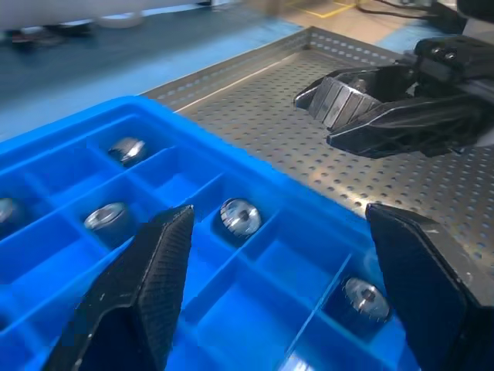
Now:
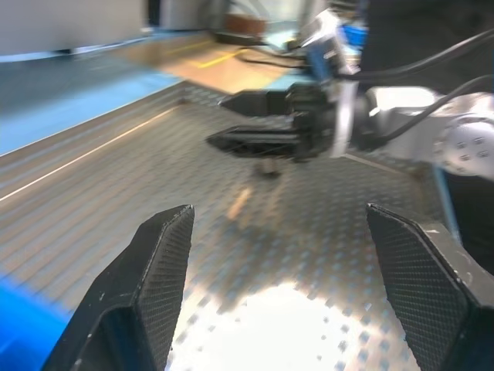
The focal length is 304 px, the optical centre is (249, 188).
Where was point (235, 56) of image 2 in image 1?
[354, 7]
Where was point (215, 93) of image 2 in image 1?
[338, 40]
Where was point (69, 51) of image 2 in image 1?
[209, 3]
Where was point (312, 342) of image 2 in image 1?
hidden
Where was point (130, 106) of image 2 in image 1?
[266, 47]
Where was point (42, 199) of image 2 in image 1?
[206, 112]
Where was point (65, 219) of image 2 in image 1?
[223, 126]
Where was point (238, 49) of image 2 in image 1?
[358, 0]
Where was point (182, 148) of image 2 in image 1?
[307, 85]
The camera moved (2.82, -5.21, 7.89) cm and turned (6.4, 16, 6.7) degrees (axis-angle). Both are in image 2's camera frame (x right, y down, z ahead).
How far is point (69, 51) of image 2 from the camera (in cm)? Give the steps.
Match in image 1: (209, 3)
Lens distortion: small
With the camera's turn undone = (209, 3) rotated by (-6.4, -16, -6.7) degrees = (102, 44)
Disparity in x = 102 - 69 = 33 px
Pixels from centre = 102 - 249 = -147 px
Depth = (focal length · move right - pixels from centre · move ahead) / disparity = (304 · 2.82 - (-147) · 7.89) / 33 = (857.28 - (-1159.83)) / 33 = 2017.11 / 33 = 61.1 cm
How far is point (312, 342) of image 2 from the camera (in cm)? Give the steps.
Match in image 1: hidden, so can't triangulate
Depth ≈ 21.1 cm
